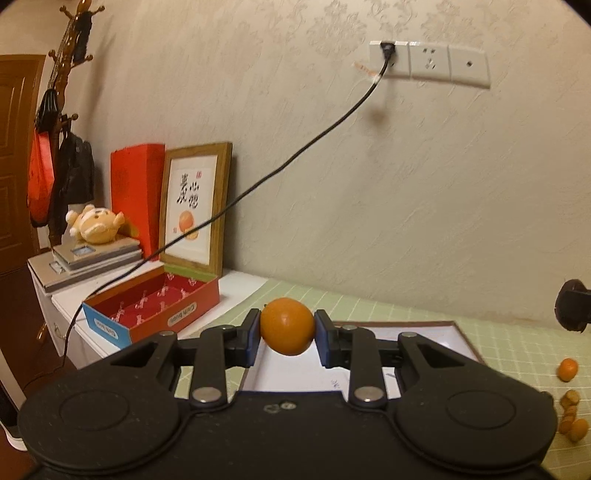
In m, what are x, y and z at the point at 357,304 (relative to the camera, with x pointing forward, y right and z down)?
(0.557, 0.140, 0.112)

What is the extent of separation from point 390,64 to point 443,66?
0.113 meters

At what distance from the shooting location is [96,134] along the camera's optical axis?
984 millimetres

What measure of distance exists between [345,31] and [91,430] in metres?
0.705

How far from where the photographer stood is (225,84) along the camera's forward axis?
0.634 metres

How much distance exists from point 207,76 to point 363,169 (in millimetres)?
520

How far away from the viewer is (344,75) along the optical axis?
505 millimetres

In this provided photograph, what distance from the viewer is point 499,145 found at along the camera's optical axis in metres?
0.402

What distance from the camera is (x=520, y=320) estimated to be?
0.449m

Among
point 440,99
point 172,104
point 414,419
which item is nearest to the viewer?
point 414,419

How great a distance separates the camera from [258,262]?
0.723 metres

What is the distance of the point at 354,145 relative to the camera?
54.2 cm

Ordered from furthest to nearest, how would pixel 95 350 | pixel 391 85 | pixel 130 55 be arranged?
pixel 130 55 > pixel 391 85 > pixel 95 350

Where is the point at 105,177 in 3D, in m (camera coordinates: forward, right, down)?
(0.996, -0.824, -0.325)

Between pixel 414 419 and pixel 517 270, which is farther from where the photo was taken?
pixel 517 270

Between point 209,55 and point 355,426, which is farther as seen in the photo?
point 209,55

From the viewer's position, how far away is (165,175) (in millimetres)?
750

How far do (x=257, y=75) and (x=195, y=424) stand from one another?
723mm

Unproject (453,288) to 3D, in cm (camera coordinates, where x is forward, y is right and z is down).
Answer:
(51.7, 35.3, 8.3)

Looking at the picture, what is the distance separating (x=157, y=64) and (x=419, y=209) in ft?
3.132

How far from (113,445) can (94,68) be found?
5.495ft

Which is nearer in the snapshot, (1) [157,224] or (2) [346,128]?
(2) [346,128]

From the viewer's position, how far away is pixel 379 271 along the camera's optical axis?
58.7 centimetres
